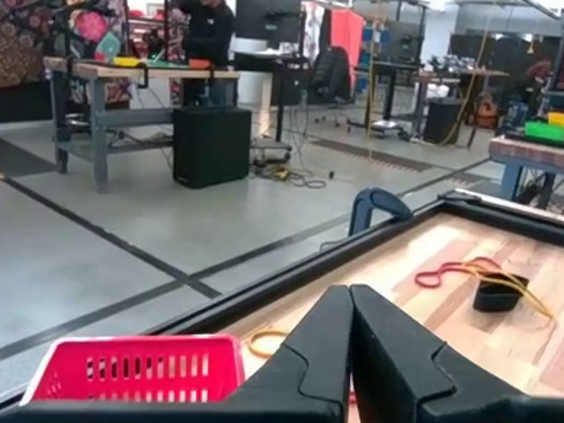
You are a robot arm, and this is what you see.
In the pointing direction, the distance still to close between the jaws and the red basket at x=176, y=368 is 15.0 cm.
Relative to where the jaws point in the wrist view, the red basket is 12.9 cm down.
